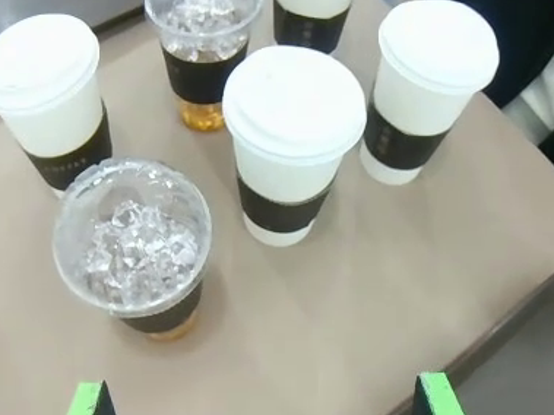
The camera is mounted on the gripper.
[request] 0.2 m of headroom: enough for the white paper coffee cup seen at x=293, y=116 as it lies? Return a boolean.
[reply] True
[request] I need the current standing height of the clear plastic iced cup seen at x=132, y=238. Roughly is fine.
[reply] About 0.16 m
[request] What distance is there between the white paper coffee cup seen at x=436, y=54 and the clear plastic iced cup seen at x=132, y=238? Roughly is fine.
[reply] About 0.23 m
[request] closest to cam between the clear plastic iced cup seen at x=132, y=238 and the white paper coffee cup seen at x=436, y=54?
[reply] The clear plastic iced cup
